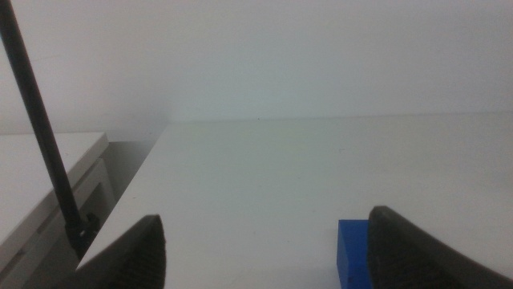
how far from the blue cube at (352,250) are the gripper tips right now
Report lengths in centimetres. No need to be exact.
17 cm
